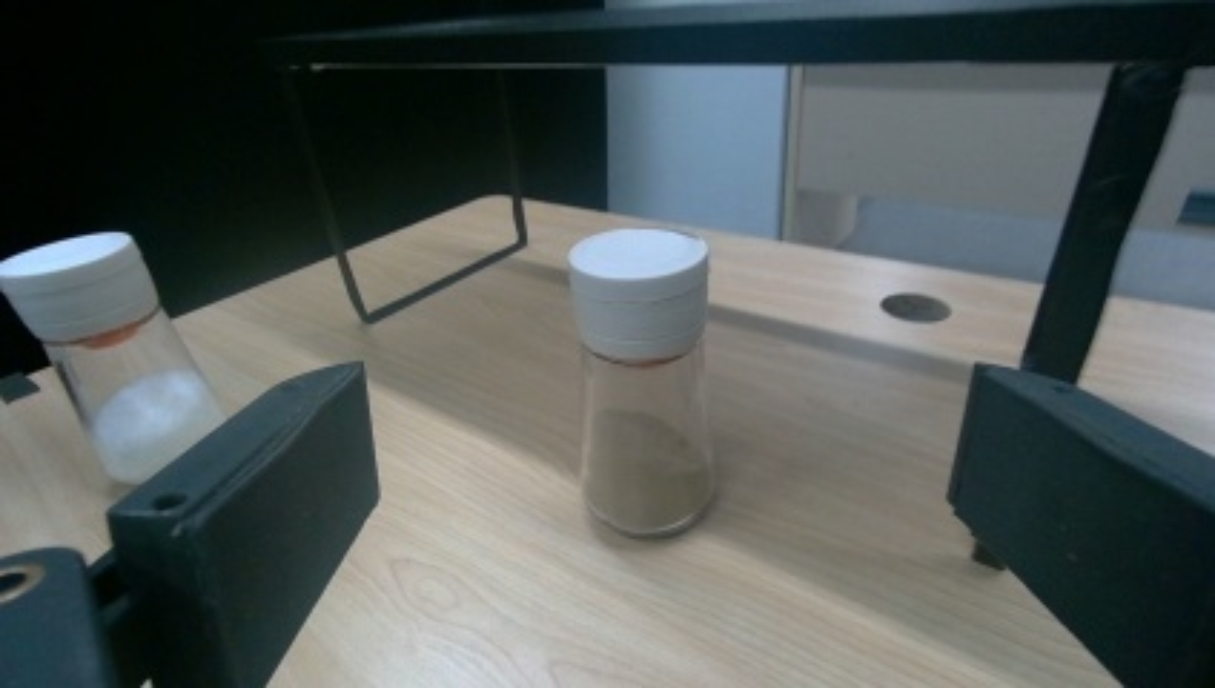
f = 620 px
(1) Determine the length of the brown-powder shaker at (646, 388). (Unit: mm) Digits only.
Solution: 159
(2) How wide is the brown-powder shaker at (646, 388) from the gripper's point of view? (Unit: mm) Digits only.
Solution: 58
